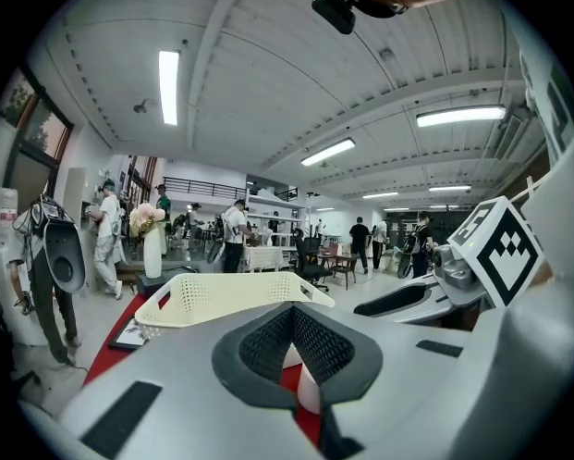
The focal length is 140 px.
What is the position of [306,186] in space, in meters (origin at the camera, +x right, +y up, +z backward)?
(0.618, 1.399, -4.353)

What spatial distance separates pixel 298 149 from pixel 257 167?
1.463 meters

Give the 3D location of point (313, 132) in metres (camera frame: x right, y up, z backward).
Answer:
(0.459, 1.700, -2.142)

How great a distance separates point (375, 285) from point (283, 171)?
3.760m

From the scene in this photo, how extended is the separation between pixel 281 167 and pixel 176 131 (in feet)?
8.407

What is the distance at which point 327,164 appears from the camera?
266.9cm

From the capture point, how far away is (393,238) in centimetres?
491.7

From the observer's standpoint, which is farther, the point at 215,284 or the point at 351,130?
the point at 351,130

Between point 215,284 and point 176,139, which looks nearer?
point 215,284

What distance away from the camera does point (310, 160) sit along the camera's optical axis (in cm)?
252.3

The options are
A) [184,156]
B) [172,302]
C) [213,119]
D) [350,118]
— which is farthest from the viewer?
[184,156]

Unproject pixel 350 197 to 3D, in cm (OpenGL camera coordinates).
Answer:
(233.9, 120.2, -480.6)

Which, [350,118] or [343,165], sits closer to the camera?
[350,118]

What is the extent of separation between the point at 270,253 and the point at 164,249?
8.815ft

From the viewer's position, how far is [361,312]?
0.146 metres

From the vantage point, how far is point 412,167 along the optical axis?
8.446 feet

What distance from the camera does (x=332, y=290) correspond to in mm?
2490

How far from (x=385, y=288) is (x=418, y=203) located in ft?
14.008

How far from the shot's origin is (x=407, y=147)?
79.70 inches

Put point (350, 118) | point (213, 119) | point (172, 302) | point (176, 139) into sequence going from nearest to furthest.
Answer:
point (172, 302) → point (350, 118) → point (213, 119) → point (176, 139)

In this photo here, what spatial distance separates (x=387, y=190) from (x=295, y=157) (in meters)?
3.570

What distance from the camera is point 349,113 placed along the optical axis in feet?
5.202

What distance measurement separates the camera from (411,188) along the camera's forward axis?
3650 mm
